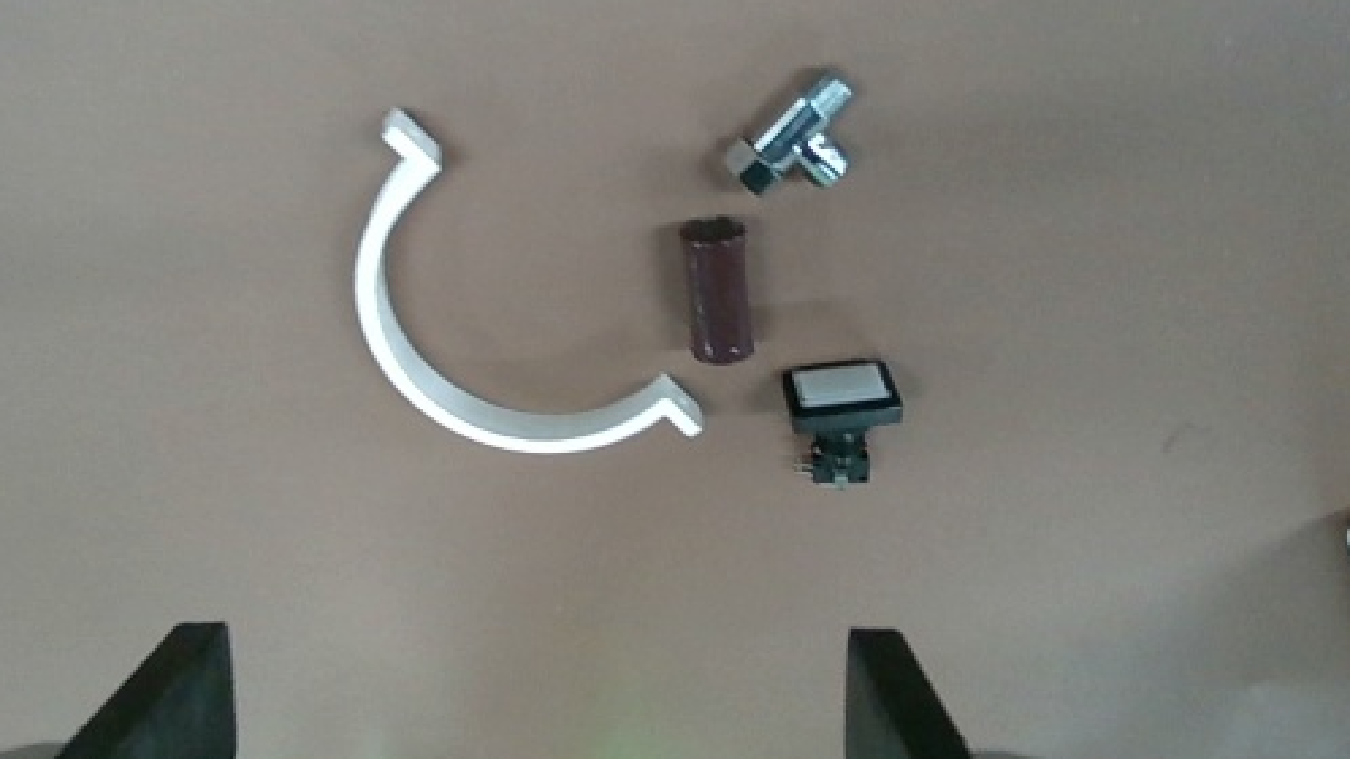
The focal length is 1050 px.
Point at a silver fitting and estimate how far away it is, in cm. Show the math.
Location: (792, 142)
Opposite edges: (781, 117), (832, 184)
Size in pixels = √((832 − 781)² + (184 − 117)²) = 84 px
True size ≈ 3.7 cm
Distance from the camera = focal length × true size ÷ size in pixels = 1050 × 3.7 ÷ 84 = 46.2 cm
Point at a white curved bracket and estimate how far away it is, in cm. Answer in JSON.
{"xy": [516, 429], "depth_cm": 50.0}
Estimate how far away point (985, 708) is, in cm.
60.1
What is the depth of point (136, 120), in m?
0.450
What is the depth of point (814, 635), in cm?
57.6
